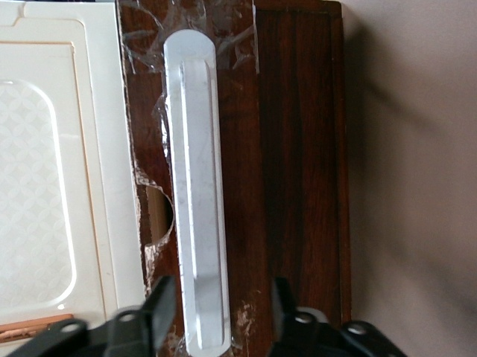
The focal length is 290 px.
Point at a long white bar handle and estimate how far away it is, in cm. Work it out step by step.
Position in the image: (196, 201)
Edge pixels: (174, 194), (222, 191)
Span in pixels = √((222 - 174)² + (194 - 191)²) = 48 px
Physical span ≈ 2.6 cm
Distance from the camera = focal length × physical span / span in pixels = 290 × 2.6 / 48 = 15.7 cm
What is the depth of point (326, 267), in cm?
29.8
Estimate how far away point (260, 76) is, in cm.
26.3
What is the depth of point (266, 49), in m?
0.261
